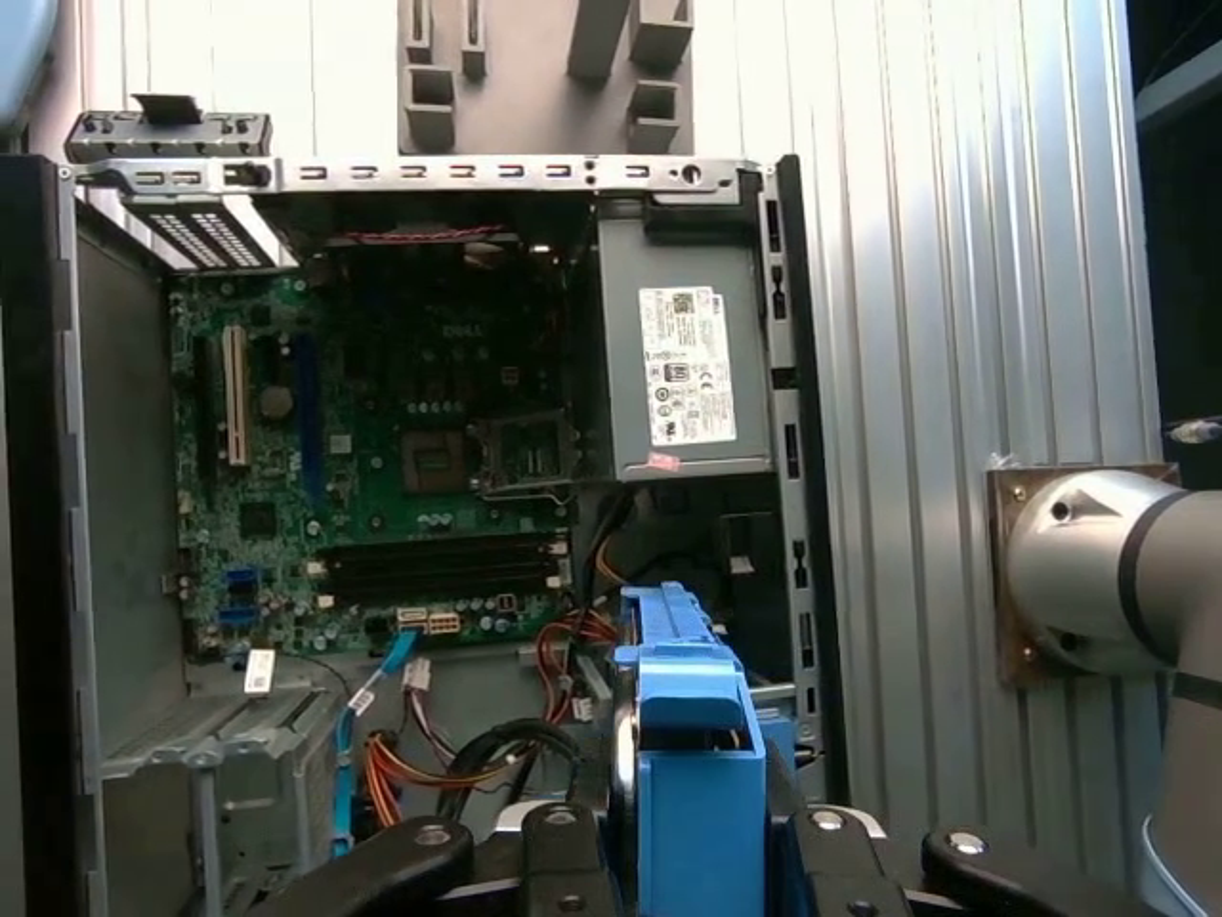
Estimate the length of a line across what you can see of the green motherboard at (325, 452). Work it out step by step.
Actual size ≈ 24.4 cm
Endpoints: (177, 458), (570, 444)
Size in the image = √((570 - 177)² + (458 - 444)²) = 393 px
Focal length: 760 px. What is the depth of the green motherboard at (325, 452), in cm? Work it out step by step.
Distance from the camera = focal length × actual size / size in the image = 760 × 24.4 / 393 = 47.2 cm
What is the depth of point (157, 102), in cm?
36.2
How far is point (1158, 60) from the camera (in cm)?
151.8
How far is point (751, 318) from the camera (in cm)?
37.9
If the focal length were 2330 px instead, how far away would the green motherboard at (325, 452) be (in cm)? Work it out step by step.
Distance from the camera = focal length × actual size / size in the image = 2330 × 24.4 / 393 = 144.7 cm
